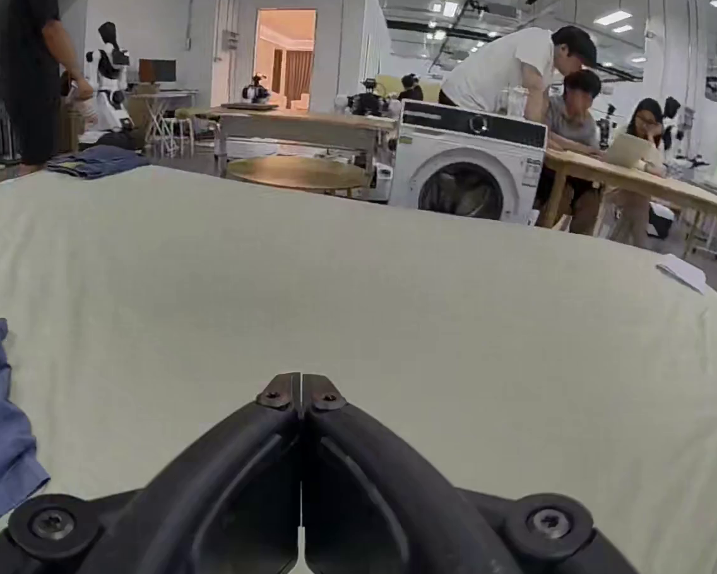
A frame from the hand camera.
please estimate depth for point column 148, row 31
12.6 ft
please estimate depth for point column 481, row 464
0.9 ft
please estimate depth for point column 524, row 189
4.3 ft
please estimate depth for point column 539, row 457
0.9 ft
